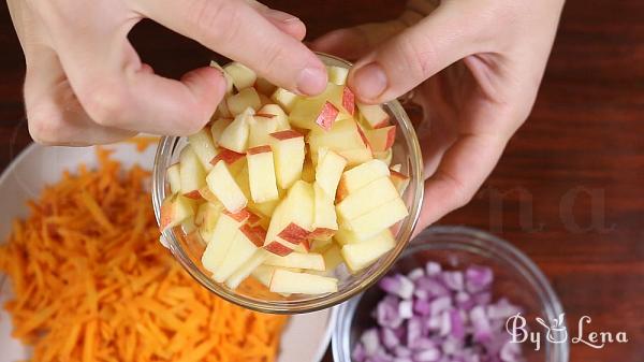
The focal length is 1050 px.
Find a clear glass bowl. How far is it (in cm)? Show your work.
Pixel: (346, 277)
Edge pixels: (176, 258), (421, 193)
Size in the image = √((421 − 176)² + (258 − 193)²) = 253 px
Real size ≈ 10.1 cm
Depth = focal length × real size / size in the image = 1050 × 10.1 / 253 = 41.9 cm
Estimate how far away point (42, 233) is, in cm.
50.7
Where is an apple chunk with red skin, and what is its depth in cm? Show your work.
Pixel: (288, 157)
Edge pixels: (288, 130), (288, 187)
Size in the image = 187 − 130 = 57 px
Real size ≈ 2.1 cm
Depth = focal length × real size / size in the image = 1050 × 2.1 / 57 = 38.7 cm
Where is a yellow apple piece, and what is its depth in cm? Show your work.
Pixel: (302, 283)
Edge pixels: (271, 280), (337, 286)
Size in the image = √((337 − 271)² + (286 − 280)²) = 66 px
Real size ≈ 2.5 cm
Depth = focal length × real size / size in the image = 1050 × 2.5 / 66 = 39.8 cm
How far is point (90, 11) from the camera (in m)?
0.342
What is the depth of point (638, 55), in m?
0.548
